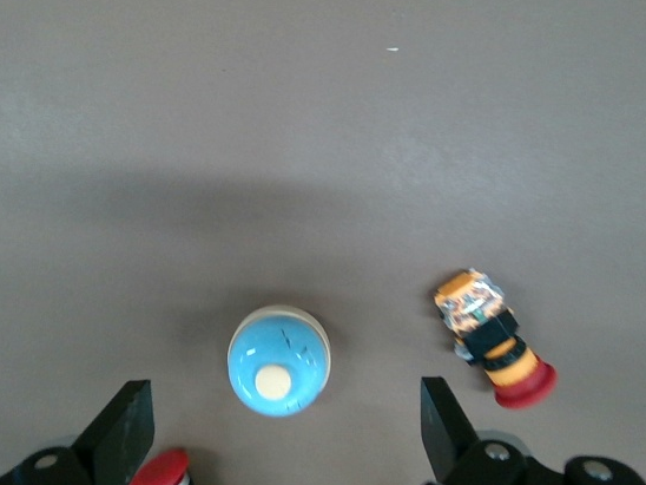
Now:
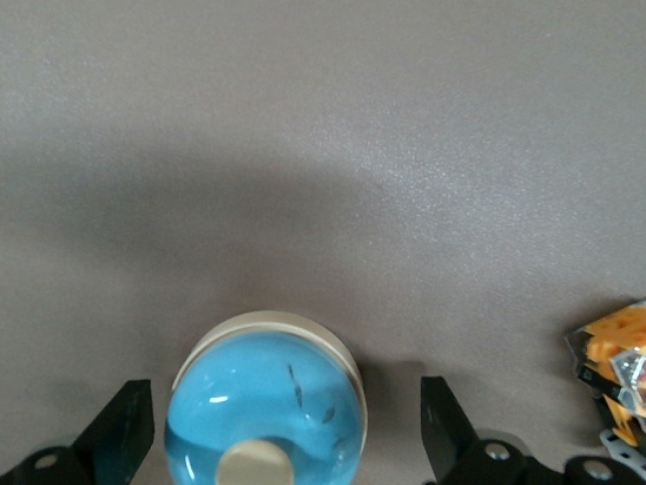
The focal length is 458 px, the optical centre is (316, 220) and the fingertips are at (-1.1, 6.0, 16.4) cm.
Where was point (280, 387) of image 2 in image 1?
[279, 341]
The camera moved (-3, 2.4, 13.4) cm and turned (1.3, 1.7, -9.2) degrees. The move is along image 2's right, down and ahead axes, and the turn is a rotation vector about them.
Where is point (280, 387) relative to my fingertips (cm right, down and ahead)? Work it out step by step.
In image 1: (279, 341)
Lens distortion: small
Corrected for the turn = (279, 341) rotated by (-1.3, -1.7, 9.2) degrees = (245, 344)
Shift in y = 344 - 387 = -43 px
Pixels from centre = 344 - 220 = 124 px
Depth = (focal length * move down - pixels from centre * move ahead) / shift = (458 * 2.4 - 124 * 13.4) / (-43) = (1099.2 - 1661.6) / (-43) = -562.4 / (-43) = 13.1 cm
Right of the camera = (x - centre x) * depth / focal length = (280 - 316) * 13.1 / 458 = -1.0 cm
Down from the camera = (y - centre y) * depth / focal length = (387 - 220) * 13.1 / 458 = 4.8 cm
Offset = (right, down, depth) - fingertips = (-1.0, 4.8, 13.1) - (-1.1, 6.0, 16.4) = (0.1, -1.2, -3.3) cm
Between the fingers? maybe
